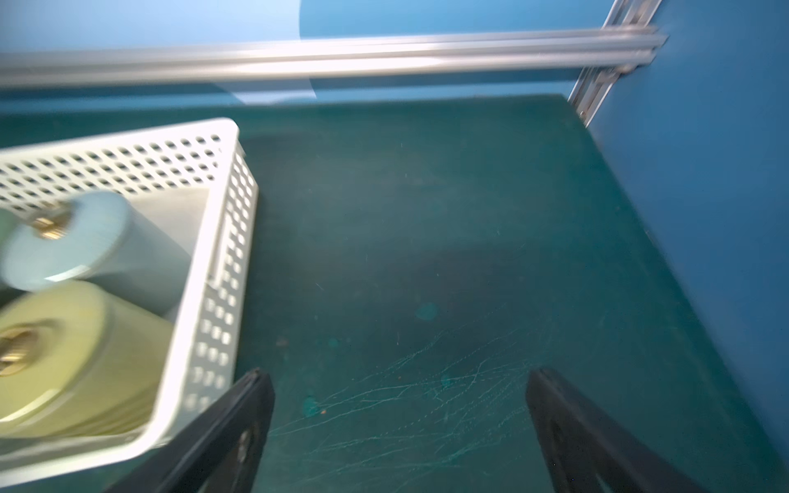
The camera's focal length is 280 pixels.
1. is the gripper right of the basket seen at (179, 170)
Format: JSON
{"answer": true}
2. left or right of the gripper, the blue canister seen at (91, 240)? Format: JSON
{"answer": "left"}
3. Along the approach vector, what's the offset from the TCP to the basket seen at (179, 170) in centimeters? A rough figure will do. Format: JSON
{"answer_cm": 24}
